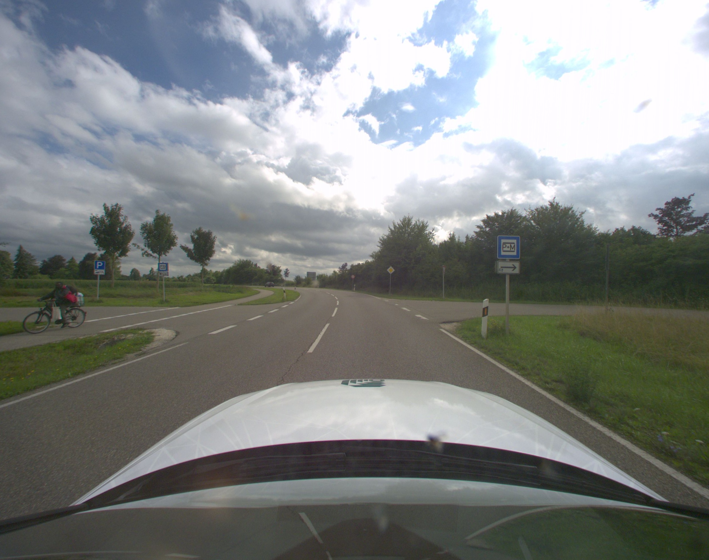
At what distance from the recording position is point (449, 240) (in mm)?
30879

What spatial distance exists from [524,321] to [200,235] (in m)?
31.0

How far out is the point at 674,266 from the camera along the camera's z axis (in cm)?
1690

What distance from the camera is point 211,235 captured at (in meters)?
29.7

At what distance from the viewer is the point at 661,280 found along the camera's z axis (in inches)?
641

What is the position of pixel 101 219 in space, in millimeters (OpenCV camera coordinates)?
(-21441, -4825, 22001)

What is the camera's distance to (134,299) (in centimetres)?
2058

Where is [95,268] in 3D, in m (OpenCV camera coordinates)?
(-18.06, -0.70, 18.13)

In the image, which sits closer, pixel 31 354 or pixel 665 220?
pixel 31 354

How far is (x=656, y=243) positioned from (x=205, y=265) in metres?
40.1

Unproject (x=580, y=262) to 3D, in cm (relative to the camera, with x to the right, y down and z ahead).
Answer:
(1656, -116, 1986)

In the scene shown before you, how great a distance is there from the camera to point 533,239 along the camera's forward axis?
23.9m

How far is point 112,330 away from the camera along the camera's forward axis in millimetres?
9142

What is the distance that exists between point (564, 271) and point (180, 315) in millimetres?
25711

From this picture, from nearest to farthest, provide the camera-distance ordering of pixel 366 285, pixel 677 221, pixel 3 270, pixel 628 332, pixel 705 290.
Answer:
pixel 628 332, pixel 705 290, pixel 3 270, pixel 677 221, pixel 366 285

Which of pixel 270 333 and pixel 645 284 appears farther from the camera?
pixel 645 284

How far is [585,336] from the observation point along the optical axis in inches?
273

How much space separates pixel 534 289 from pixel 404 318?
15.8 metres

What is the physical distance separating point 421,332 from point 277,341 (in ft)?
13.0

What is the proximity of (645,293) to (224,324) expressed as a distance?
24.9 m

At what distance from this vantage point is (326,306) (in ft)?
54.9

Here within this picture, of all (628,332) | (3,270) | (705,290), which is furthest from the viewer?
(3,270)
